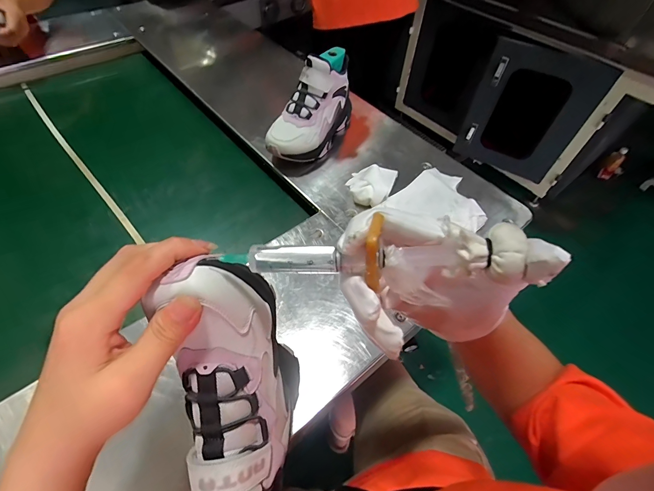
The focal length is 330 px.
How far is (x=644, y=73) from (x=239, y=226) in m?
1.464

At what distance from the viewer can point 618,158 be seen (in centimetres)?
176.3

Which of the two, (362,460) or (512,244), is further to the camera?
(362,460)

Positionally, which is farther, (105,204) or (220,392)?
(105,204)

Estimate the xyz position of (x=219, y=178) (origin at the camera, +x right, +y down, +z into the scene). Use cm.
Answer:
(-20.1, -12.5, 61.9)

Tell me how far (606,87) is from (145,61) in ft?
5.289

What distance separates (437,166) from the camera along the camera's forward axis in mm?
625

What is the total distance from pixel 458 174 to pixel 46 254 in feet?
3.221

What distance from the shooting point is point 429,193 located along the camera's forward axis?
21.73 inches

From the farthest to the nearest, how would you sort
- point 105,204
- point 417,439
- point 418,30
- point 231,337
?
point 418,30 → point 105,204 → point 417,439 → point 231,337

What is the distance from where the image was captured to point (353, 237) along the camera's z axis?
6.72 inches

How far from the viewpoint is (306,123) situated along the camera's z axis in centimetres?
59.3

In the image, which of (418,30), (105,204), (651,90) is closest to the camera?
(105,204)

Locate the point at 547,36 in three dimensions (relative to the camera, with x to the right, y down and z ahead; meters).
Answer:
(0.843, -0.799, 1.266)

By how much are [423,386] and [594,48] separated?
1.441m

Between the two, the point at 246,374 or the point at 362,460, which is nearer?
the point at 246,374

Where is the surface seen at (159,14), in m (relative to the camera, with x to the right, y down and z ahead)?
(-0.512, -0.709, 1.015)

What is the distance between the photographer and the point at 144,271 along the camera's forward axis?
19.3 centimetres

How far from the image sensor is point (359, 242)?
17.1cm

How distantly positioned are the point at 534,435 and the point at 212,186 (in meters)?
0.575

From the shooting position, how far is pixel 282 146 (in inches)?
22.80

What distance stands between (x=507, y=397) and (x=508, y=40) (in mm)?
1716

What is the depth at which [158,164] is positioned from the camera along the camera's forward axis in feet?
2.163
